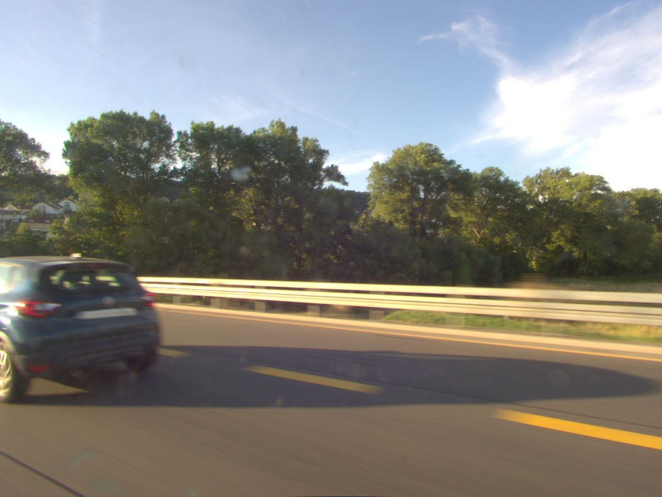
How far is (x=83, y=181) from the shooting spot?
2714 inches

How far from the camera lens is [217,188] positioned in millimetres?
68387

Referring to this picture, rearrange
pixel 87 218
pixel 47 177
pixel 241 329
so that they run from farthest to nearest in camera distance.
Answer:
pixel 87 218 → pixel 47 177 → pixel 241 329

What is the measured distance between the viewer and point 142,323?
4785mm

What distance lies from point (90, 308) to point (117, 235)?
6505 cm

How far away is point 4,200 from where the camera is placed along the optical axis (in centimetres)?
5622

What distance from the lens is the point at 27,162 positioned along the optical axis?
59.0 meters

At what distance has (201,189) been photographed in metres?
72.4

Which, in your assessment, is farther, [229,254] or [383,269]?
[383,269]

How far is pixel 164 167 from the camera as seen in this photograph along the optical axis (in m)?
63.8

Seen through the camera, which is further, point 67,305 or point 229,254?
point 229,254

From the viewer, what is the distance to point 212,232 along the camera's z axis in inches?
2296

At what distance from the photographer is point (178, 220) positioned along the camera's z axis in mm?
57767

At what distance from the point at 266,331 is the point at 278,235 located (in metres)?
61.5

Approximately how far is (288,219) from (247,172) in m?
11.4

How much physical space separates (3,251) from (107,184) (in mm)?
16309

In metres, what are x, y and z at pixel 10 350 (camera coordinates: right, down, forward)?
(-3.41, 1.05, 4.37)

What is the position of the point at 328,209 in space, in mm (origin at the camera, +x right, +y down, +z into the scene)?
(-378, -6344, 69056)

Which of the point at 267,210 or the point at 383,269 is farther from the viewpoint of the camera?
the point at 267,210

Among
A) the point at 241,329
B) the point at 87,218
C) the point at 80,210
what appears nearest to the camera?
the point at 241,329

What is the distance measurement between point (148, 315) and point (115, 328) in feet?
1.31

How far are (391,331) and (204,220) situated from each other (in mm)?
55459

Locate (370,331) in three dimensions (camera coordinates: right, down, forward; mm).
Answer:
(877, 1769, 8942)
